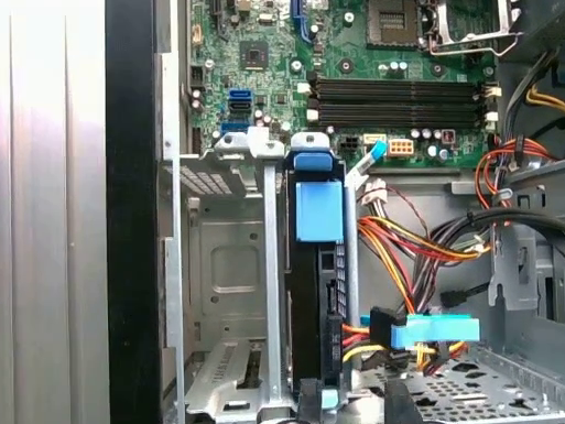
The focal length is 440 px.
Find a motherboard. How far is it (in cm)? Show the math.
Pixel: (305, 45)
Endpoints: (191, 65), (495, 65)
Size in the image = 495 - 191 = 304 px
Physical size ≈ 24.1 cm
Depth = focal length × physical size / size in the image = 440 × 24.1 / 304 = 34.9 cm
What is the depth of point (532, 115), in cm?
36.2
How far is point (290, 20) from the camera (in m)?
0.34
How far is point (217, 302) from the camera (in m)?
0.34
